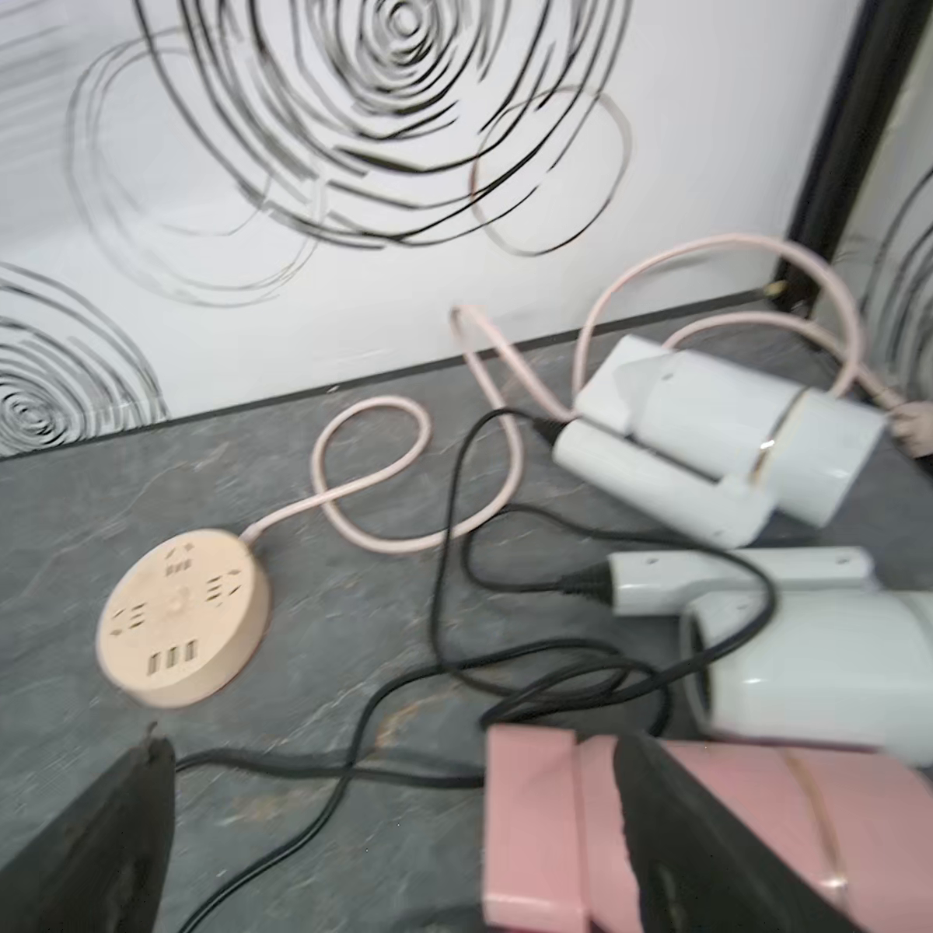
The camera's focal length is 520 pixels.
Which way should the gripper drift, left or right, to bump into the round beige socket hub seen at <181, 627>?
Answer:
left
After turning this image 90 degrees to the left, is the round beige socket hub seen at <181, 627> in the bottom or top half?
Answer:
bottom
